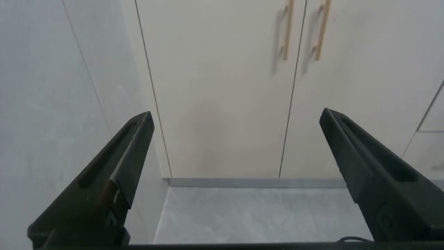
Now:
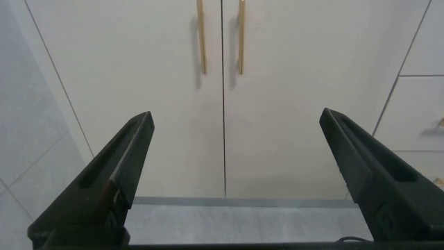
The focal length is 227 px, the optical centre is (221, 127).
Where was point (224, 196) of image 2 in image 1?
[278, 177]
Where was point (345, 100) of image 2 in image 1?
[401, 83]
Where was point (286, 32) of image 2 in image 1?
[360, 22]
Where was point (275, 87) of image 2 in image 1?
[341, 72]
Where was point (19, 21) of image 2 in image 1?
[123, 12]
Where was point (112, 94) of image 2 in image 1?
[193, 79]
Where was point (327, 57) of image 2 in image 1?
[392, 45]
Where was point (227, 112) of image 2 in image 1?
[296, 95]
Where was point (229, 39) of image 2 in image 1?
[309, 29]
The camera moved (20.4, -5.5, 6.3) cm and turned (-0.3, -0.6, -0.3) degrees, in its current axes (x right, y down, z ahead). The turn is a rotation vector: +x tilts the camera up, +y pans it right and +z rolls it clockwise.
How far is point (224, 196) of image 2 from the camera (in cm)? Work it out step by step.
Match in image 1: (278, 177)
Lens distortion: small
Without the rotation = (278, 177) rotated by (0.3, 0.6, 0.3) degrees = (280, 176)
Disparity in x = 280 - 224 = 56 px
Pixels from centre = 280 - 221 = 59 px
Depth = (focal length × move right - pixels from centre × move ahead) / disparity = (227 × 20.4 - 59 × 6.3) / 56 = (4630.8 - 371.7) / 56 = 4259.1 / 56 = 76.1 cm
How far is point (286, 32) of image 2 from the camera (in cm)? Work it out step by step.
Match in image 1: (360, 22)
Lens distortion: small
Without the rotation = (360, 22) rotated by (0.3, 0.6, 0.3) degrees = (364, 21)
Disparity in x = 364 - 286 = 78 px
Pixels from centre = 364 - 221 = 143 px
Depth = (focal length × move right - pixels from centre × move ahead) / disparity = (227 × 20.4 - 143 × 6.3) / 78 = (4630.8 - 900.9) / 78 = 3729.9 / 78 = 47.8 cm
